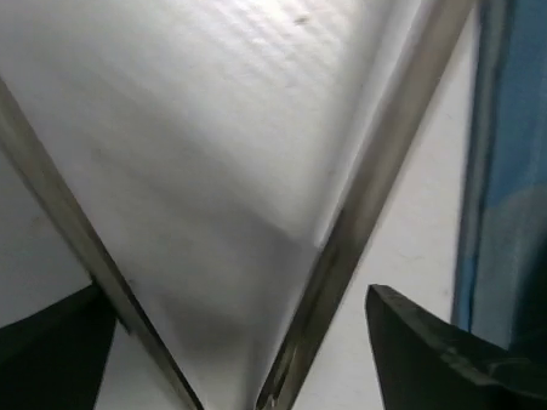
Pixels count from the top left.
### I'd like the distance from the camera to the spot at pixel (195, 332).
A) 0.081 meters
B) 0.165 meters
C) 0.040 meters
B

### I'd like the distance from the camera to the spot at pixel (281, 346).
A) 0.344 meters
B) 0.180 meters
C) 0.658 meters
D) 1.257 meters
B

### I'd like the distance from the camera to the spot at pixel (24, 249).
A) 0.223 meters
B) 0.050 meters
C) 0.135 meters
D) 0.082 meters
C

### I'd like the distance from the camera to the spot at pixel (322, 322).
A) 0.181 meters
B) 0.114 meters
A

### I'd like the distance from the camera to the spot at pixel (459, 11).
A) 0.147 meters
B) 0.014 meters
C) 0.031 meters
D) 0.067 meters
A

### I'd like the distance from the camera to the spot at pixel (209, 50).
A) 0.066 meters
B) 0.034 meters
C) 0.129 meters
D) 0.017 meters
C

